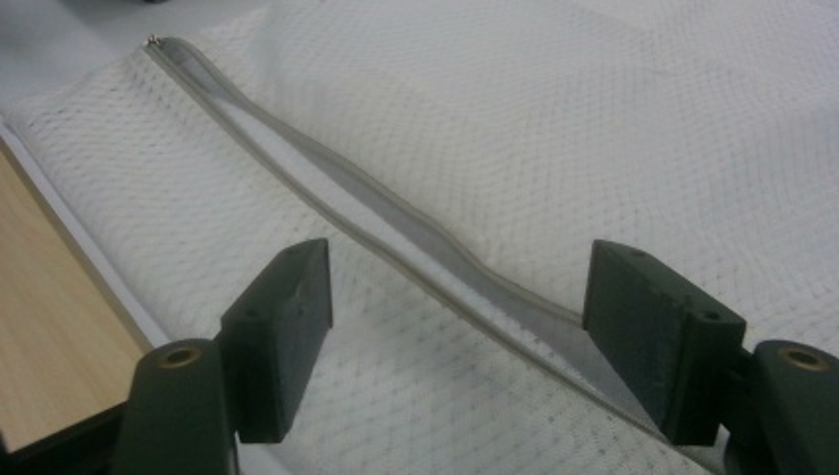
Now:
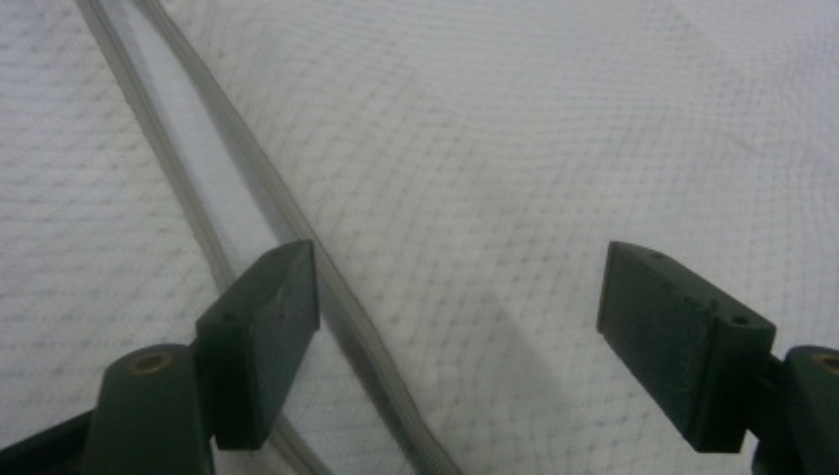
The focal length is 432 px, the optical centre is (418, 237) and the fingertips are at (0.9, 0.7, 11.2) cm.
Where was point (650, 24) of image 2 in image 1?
[564, 20]
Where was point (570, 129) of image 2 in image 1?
[528, 95]
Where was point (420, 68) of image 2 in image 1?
[415, 86]
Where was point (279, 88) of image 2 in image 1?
[336, 113]
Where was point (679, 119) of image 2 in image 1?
[604, 68]
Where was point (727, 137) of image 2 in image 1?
[643, 70]
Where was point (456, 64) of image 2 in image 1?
[438, 80]
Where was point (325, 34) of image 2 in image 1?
[352, 80]
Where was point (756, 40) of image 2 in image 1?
[649, 9]
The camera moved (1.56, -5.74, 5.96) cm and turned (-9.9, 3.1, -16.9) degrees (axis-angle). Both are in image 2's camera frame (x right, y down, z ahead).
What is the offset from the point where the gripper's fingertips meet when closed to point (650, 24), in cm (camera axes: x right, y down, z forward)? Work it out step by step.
Match in image 1: (564, 20)
Lens distortion: small
Without the rotation = (564, 20) rotated by (9.9, -3.1, 16.9) degrees = (624, -21)
Shift in y = -21 - 24 = -45 px
Pixels from centre = -21 - 237 = -258 px
Depth = (focal length · move down - pixels from centre · move ahead) / shift = (432 · (-5.74) - (-258) · 5.96) / (-45) = (-2479.68 - (-1537.68)) / (-45) = -942 / (-45) = 20.9 cm
Right of the camera = (x - centre x) · depth / focal length = (650 - 418) · 20.9 / 432 = 11.2 cm
Down from the camera = (y - centre y) · depth / focal length = (24 - 237) · 20.9 / 432 = -10.3 cm
From the fingertips = (right, down, depth) - fingertips = (11.2, -10.3, 20.9) - (0.9, 0.7, 11.2) = (10.3, -11.0, 9.7) cm
Between the fingers? no
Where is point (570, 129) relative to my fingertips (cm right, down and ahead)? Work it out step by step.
Match in image 1: (528, 95)
Lens distortion: small
Without the rotation = (528, 95) rotated by (9.9, -3.1, 16.9) degrees = (560, 49)
Shift in y = 49 - 129 = -80 px
Pixels from centre = 49 - 237 = -188 px
Depth = (focal length · move down - pixels from centre · move ahead) / shift = (432 · (-5.74) - (-188) · 5.96) / (-80) = (-2479.68 - (-1120.48)) / (-80) = -1359.2 / (-80) = 17.0 cm
Right of the camera = (x - centre x) · depth / focal length = (570 - 418) · 17.0 / 432 = 6.0 cm
Down from the camera = (y - centre y) · depth / focal length = (129 - 237) · 17.0 / 432 = -4.2 cm
From the fingertips = (right, down, depth) - fingertips = (6.0, -4.2, 17.0) - (0.9, 0.7, 11.2) = (5.1, -4.9, 5.8) cm
Between the fingers? no
